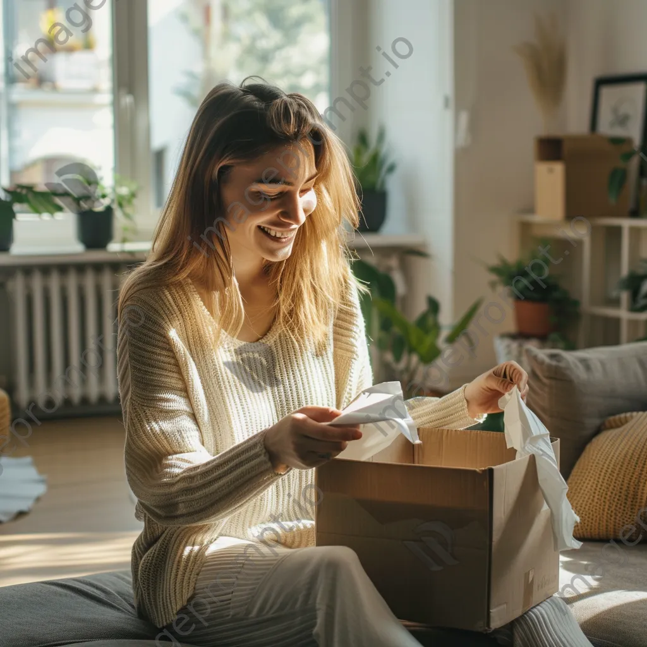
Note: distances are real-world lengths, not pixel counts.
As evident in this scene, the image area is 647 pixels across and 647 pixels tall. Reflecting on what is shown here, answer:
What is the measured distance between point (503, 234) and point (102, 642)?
3.25 metres

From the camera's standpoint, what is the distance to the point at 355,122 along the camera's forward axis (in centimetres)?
466

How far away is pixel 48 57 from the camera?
4.09m

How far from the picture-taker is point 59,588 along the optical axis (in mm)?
1539

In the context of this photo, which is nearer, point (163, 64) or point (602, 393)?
point (602, 393)

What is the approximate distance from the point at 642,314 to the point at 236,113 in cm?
255

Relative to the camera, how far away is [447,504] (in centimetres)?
110

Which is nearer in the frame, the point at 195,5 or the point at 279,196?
the point at 279,196

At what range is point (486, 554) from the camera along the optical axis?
1.10 m

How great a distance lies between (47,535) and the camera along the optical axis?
2.78 m

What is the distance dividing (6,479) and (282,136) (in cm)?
229

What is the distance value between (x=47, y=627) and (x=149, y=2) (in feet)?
11.1

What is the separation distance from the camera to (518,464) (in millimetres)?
1128

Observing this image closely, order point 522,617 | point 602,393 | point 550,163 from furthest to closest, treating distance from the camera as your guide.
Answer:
point 550,163
point 602,393
point 522,617

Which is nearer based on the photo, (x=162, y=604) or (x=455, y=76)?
(x=162, y=604)

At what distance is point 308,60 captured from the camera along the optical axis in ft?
14.7

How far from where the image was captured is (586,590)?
1534 mm

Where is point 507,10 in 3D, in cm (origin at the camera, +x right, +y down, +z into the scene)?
(81, -138, 409)

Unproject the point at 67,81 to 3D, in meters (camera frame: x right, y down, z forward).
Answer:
(-1.14, -1.08, 4.13)

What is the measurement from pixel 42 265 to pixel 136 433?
2976 mm

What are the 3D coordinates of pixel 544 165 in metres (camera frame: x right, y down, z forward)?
(0.90, -0.64, 3.77)

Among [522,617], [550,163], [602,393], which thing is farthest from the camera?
[550,163]

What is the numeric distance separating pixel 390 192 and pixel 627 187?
4.18 ft
